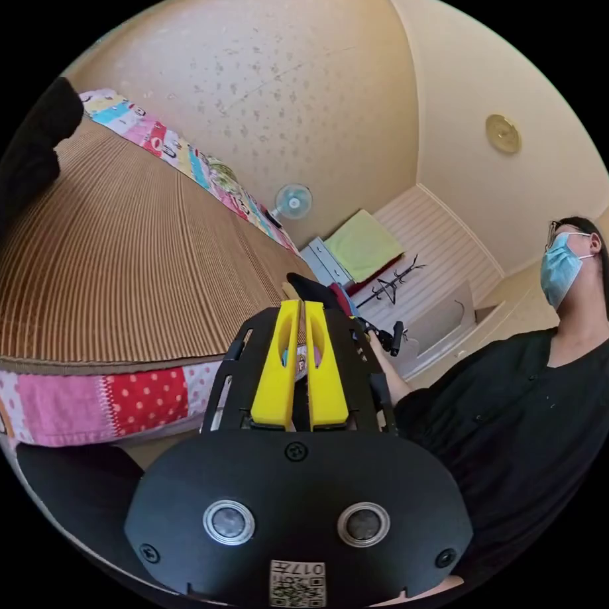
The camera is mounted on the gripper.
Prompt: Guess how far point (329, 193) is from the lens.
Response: It's about 7.5ft away.

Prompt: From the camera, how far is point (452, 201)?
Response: Roughly 7.5ft from the viewpoint.

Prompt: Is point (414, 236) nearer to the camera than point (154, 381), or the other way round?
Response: Point (154, 381) is closer to the camera.

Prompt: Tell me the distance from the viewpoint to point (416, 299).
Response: Roughly 8.8ft from the viewpoint.

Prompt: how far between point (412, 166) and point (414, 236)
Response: Approximately 4.1ft.

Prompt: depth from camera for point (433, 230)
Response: Roughly 8.6ft.

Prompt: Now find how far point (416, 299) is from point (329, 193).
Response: Just about 6.8ft.

